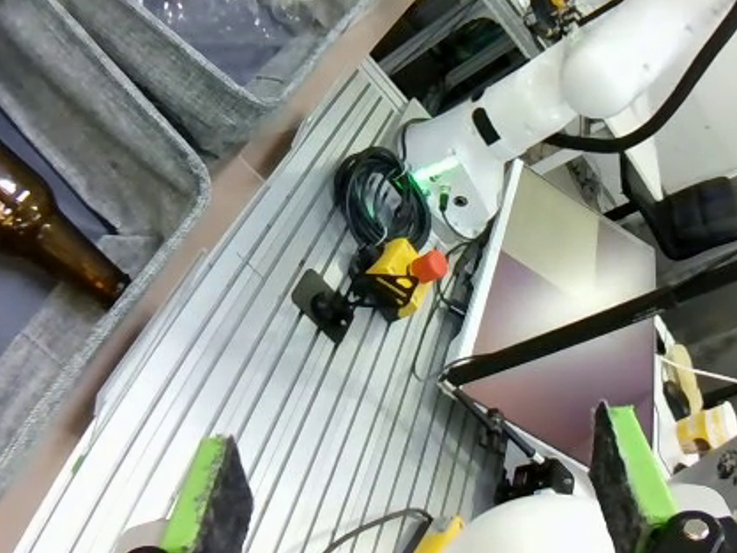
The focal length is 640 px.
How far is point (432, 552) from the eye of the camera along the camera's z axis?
0.692m

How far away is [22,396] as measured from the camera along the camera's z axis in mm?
336

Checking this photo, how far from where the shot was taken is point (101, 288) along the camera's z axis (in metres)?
0.383

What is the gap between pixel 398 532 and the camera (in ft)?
2.310

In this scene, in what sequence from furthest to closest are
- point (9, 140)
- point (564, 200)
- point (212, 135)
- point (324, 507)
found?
point (564, 200)
point (324, 507)
point (212, 135)
point (9, 140)

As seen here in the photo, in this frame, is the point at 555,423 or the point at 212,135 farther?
the point at 555,423

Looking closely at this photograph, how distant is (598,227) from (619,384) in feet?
1.167

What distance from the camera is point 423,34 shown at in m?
1.765

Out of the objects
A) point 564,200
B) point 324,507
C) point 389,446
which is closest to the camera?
point 324,507

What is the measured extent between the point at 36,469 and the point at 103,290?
12.0cm

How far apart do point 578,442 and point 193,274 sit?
645 millimetres

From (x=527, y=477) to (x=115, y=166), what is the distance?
26.54 inches

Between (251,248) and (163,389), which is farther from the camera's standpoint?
(251,248)

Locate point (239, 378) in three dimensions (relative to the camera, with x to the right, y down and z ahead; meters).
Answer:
(-0.130, 0.103, 0.631)

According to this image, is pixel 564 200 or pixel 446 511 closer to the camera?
pixel 446 511

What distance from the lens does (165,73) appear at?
429 mm

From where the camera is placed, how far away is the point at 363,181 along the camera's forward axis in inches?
34.03

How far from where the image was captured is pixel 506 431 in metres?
0.828

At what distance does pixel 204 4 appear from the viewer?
1.895ft

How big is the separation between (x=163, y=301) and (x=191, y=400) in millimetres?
181

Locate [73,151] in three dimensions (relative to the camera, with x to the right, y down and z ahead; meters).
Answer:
(-0.208, -0.088, 0.413)

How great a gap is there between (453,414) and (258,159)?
0.477m

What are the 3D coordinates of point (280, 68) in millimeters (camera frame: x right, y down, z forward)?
(-88, -204, 602)
